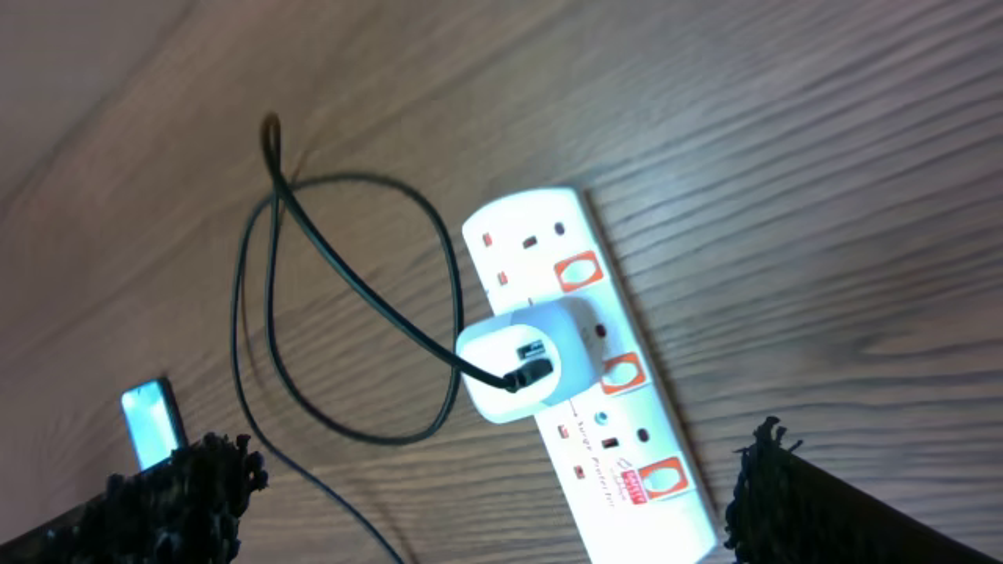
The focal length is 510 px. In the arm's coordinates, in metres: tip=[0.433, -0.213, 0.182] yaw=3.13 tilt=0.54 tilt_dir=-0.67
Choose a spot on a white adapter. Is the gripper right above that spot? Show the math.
White adapter: at (541, 331)
Spot straight below the gripper: (651, 313)
Offset right in the picture ≈ -0.039 m
Offset up in the picture ≈ -0.001 m
Picture right, in the arm's axes = (cos(yaw), sin(yaw)) = (cos(3.13), sin(3.13)) = (-1.000, 0.012)
Picture up, in the arm's axes = (-sin(yaw), cos(yaw)) = (-0.012, -1.000)
Move = offset right × picture right + offset up × picture up = -0.039 × (-1.000, 0.012) + (-0.001) × (-0.012, -1.000) = (0.039, 0.001) m
New position = tip + move = (0.433, -0.213) + (0.039, 0.001) = (0.472, -0.212) m
Length of the move = √(0.039² + 0.001²) = 0.039 m
Lined up (within 0.02 m)? 0.039 ≥ 0.02, so no
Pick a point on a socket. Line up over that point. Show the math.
Socket: at (611, 431)
Spot straight below the gripper: (651, 313)
Offset right in the picture ≈ -0.012 m
Offset up in the picture ≈ -0.056 m
Picture right, in the arm's axes = (cos(yaw), sin(yaw)) = (cos(3.13), sin(3.13)) = (-1.000, 0.012)
Picture up, in the arm's axes = (-sin(yaw), cos(yaw)) = (-0.012, -1.000)
Move = offset right × picture right + offset up × picture up = -0.012 × (-1.000, 0.012) + (-0.056) × (-0.012, -1.000) = (0.013, 0.056) m
New position = tip + move = (0.433, -0.213) + (0.013, 0.056) = (0.446, -0.157) m
Length of the move = √(0.013² + 0.056²) = 0.057 m
Lined up before moving (within 0.02 m)? 0.057 ≥ 0.02, so no
